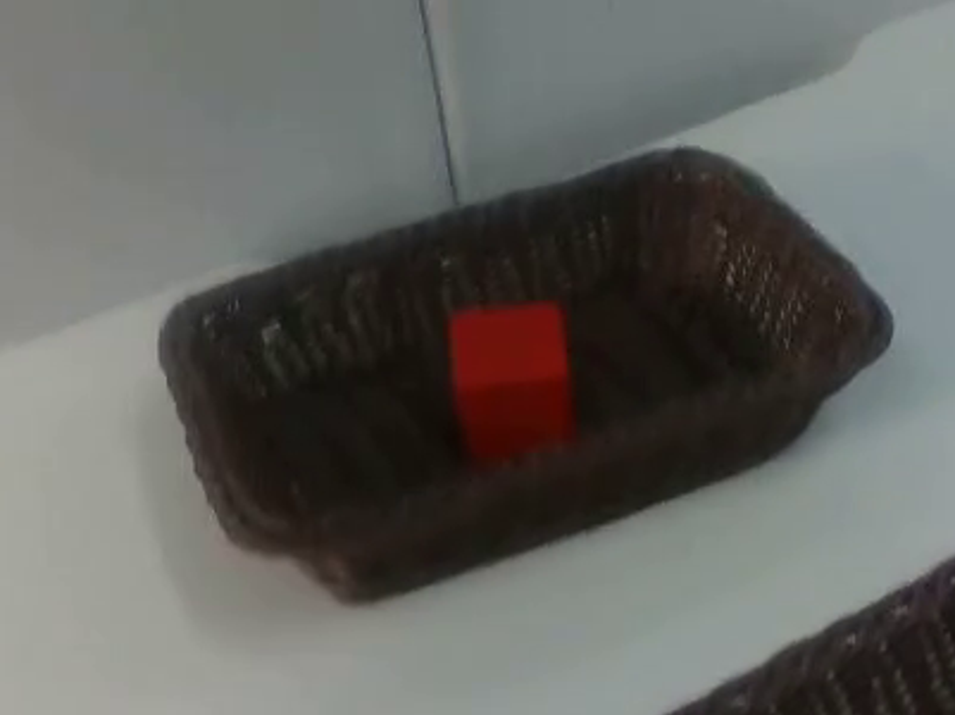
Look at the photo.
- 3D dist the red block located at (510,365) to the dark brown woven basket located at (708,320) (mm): 137
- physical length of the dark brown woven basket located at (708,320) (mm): 293
